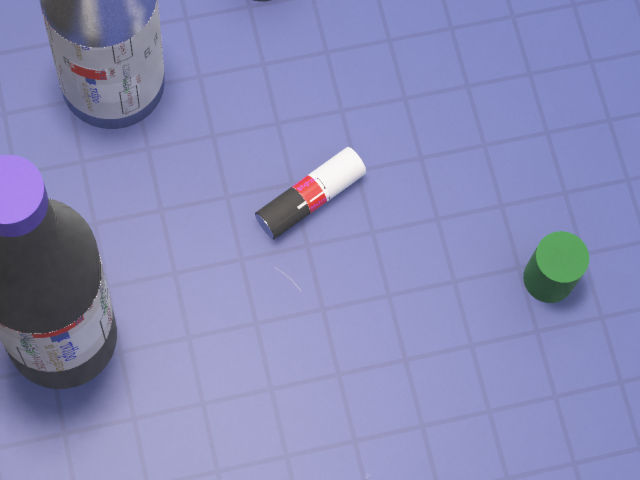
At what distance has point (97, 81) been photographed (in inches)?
33.79

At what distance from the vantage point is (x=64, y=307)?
2.435 ft

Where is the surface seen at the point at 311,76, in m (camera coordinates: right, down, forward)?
(-0.005, -0.094, 0.938)

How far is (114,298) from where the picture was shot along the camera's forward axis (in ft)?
2.921

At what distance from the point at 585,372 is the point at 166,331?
0.755 feet

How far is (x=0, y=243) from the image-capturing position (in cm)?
68.7

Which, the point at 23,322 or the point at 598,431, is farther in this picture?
the point at 598,431

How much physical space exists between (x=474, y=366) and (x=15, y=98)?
11.79 inches

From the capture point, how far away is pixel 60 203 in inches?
29.63

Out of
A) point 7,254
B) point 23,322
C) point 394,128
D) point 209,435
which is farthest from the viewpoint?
point 394,128

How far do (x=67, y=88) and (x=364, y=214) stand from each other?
17.8 cm

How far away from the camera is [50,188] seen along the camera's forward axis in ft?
2.980

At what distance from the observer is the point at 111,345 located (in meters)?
0.866

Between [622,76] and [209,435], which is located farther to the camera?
[622,76]

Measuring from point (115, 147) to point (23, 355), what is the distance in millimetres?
156

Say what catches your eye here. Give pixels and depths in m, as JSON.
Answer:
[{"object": "cylinder", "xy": [556, 267], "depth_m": 0.868}, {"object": "battery", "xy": [310, 193], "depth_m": 0.897}]

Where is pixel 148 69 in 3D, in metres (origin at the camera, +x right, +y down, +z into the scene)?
(-0.092, -0.091, 0.872)

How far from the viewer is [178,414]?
87.2cm
